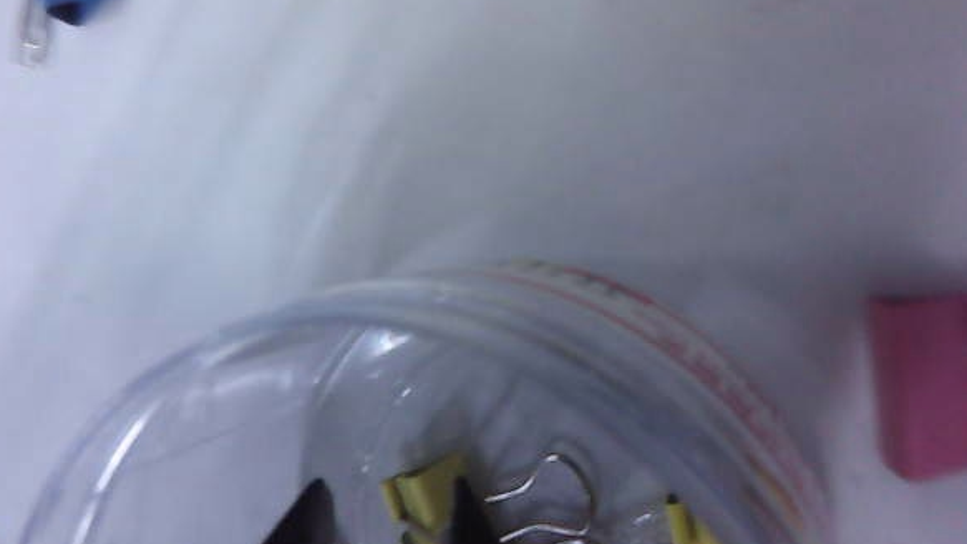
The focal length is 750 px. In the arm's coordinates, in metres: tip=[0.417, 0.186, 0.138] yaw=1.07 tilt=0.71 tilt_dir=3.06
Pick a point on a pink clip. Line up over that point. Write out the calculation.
Pink clip: at (928, 342)
Spot straight below the gripper: (498, 423)
Error right in the image ≈ 0.066 m
Error up in the image ≈ 0.019 m
Image right, in the arm's axes = (cos(yaw), sin(yaw)) = (cos(1.07), sin(1.07)) = (0.480, 0.877)
Image up, in the arm's axes = (-sin(yaw), cos(yaw)) = (-0.877, 0.480)
Move = error right * image right + error up * image up = 0.066 * (0.480, 0.877) + 0.019 * (-0.877, 0.480) = (0.015, 0.067) m
Goal = tip + move = (0.417, 0.186) + (0.015, 0.067) = (0.432, 0.253) m
Length of the move = sqrt(0.015^2 + 0.067^2) = 0.069 m
Lined up before moving (within 0.02 m)? 0.069 >= 0.02, so no
